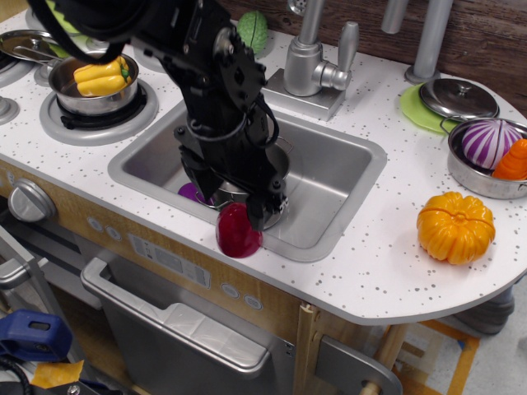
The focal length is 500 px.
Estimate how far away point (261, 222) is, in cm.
38.4
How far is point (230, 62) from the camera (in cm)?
27.2
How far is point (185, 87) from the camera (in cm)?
29.9
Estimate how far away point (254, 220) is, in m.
0.387
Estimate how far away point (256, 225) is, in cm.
39.5
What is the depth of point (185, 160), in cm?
38.9
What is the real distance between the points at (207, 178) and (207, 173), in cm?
0.6
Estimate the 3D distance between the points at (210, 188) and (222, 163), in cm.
7.8
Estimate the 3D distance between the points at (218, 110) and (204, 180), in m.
0.118
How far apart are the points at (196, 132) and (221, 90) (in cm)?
4.0
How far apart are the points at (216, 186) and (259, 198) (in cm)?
7.9
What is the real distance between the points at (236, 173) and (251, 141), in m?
0.025
